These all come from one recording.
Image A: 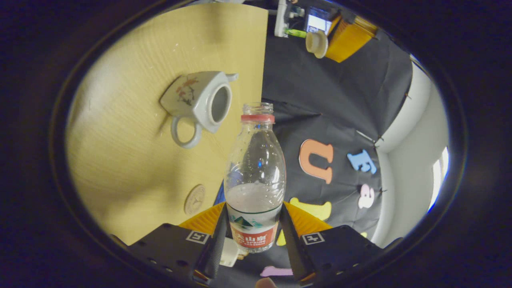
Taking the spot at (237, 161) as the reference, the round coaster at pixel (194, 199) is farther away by 16.8 centimetres.
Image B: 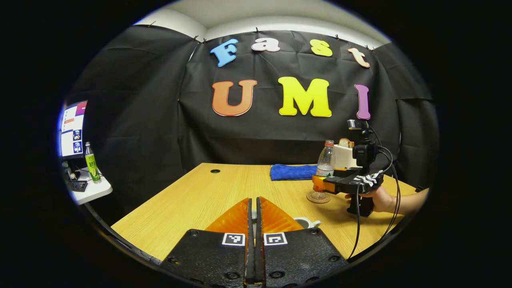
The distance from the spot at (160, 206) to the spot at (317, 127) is 87.6 centimetres.
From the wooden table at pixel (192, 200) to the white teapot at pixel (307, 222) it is 34.4 centimetres.
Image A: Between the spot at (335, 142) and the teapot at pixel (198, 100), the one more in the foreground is the teapot at pixel (198, 100).
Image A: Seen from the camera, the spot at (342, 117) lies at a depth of 99.1 centimetres.
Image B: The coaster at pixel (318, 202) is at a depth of 34.4 centimetres.
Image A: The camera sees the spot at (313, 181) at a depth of 74.2 centimetres.
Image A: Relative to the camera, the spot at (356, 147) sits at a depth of 97.6 centimetres.
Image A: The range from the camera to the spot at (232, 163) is 11.1 centimetres.
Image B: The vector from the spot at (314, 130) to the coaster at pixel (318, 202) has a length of 51.6 centimetres.
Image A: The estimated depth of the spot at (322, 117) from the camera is 104.1 centimetres.
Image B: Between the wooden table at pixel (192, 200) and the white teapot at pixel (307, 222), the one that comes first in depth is the white teapot.
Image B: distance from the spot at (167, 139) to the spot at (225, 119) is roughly 43.0 centimetres
